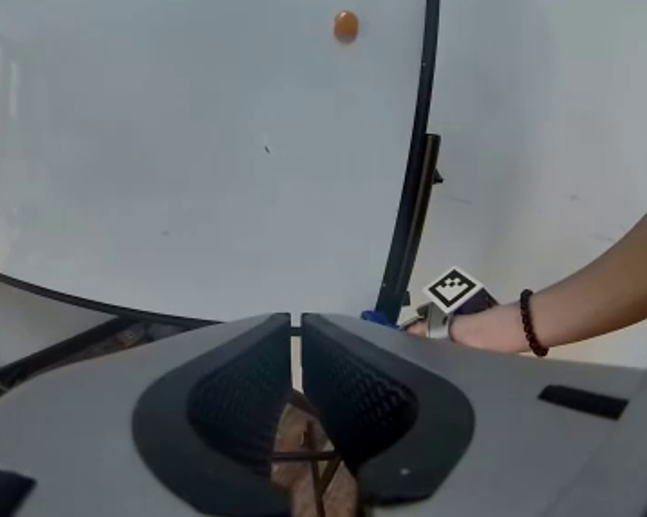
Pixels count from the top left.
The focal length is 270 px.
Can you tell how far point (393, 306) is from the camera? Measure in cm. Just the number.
45.1
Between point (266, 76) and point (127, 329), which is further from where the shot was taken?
point (127, 329)
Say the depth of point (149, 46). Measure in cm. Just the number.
21.5
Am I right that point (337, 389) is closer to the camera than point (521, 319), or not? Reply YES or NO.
YES.
